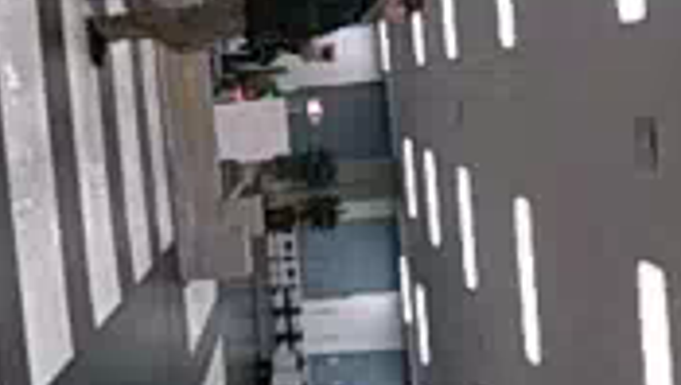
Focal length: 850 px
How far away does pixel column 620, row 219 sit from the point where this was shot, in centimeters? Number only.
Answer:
460.3
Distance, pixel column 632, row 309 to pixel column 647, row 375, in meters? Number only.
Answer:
0.333
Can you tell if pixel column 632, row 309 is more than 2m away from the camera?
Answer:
Yes
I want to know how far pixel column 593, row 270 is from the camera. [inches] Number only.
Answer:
203.1
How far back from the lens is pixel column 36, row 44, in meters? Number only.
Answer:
3.392
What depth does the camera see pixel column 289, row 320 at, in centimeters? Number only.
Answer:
1394.7
